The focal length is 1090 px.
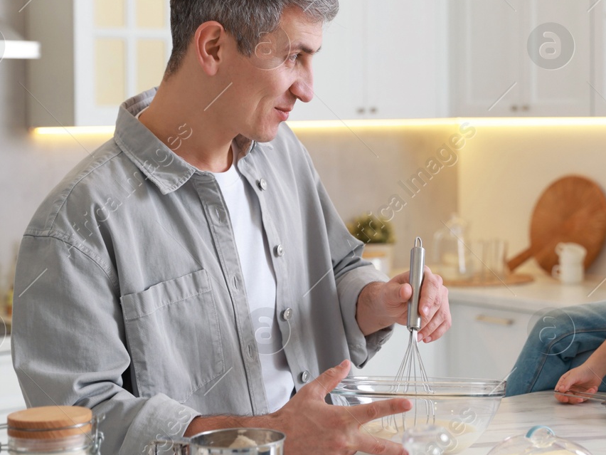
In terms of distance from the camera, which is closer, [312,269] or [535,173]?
[312,269]

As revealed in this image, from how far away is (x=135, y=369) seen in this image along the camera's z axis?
147 cm

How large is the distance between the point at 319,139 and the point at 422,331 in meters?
2.36

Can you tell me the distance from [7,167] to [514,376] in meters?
2.01

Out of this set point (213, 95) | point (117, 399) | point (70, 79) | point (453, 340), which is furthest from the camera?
point (453, 340)

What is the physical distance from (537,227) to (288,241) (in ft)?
7.21

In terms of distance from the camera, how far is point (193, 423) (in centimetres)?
131

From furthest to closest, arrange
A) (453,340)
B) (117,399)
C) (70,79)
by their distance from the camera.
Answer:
(453,340) → (70,79) → (117,399)

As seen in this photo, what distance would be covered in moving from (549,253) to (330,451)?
263cm

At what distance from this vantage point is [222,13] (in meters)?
1.57

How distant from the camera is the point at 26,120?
10.8ft

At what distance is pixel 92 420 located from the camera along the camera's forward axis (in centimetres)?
107

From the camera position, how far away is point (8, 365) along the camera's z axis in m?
2.89

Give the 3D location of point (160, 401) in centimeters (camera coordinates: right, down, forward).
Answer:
(-17, 20, 132)

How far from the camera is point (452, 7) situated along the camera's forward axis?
3.80 metres

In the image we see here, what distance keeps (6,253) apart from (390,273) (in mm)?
1316

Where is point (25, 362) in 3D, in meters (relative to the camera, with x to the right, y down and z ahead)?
(-0.33, 0.16, 1.35)

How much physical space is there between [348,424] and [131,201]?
470 millimetres

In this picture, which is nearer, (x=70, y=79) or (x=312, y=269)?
(x=312, y=269)

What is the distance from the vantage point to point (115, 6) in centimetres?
308

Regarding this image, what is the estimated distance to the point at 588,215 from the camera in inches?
144

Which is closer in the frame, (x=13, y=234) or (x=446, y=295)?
(x=446, y=295)

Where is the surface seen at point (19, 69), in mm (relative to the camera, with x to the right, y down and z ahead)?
(-822, -462, 3247)
